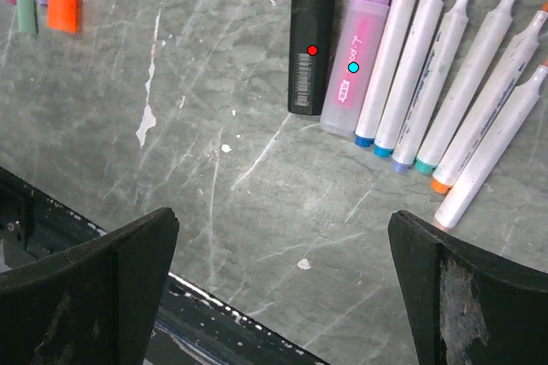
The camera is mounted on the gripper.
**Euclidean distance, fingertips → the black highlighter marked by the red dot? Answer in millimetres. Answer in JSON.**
{"value_mm": 119}

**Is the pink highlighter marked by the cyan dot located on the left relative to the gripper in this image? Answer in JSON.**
{"value": false}

